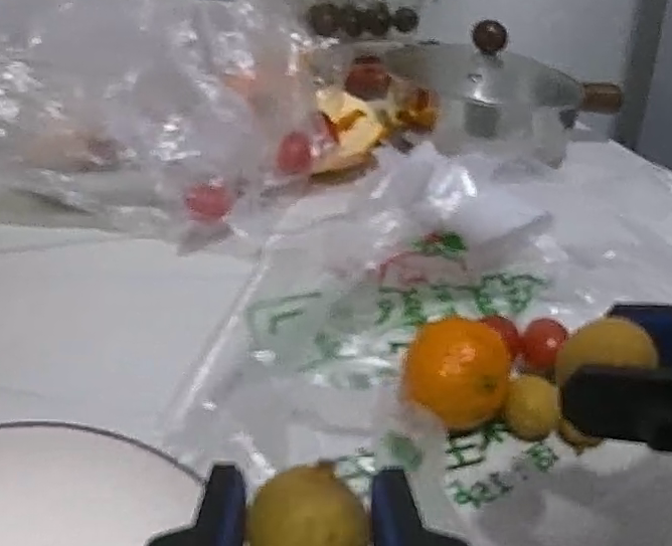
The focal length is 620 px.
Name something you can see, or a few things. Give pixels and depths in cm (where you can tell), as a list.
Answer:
- crumpled clear bag (127, 56)
- yellow-green fruit (308, 529): 10.7 cm

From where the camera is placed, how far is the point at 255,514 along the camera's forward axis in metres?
0.11

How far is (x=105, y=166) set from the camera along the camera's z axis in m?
0.35

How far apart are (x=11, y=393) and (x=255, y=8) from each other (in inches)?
10.69

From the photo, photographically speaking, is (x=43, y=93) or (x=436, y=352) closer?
(x=436, y=352)

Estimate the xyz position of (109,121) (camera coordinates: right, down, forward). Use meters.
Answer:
(-0.130, -0.090, 0.333)

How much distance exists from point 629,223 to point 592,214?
0.02 metres

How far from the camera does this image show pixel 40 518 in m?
0.18

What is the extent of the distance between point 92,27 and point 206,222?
13.2 centimetres

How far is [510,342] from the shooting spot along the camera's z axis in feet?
0.87

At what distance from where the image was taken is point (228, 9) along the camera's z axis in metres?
0.36

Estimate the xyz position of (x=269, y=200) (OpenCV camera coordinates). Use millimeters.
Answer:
(-41, -45, 380)

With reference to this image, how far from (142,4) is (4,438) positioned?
24.4 centimetres

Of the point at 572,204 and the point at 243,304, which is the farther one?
the point at 572,204

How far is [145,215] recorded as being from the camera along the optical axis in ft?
1.18

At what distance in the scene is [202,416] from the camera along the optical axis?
0.23 m

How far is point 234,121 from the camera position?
348 mm

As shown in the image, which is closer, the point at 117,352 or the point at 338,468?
the point at 338,468
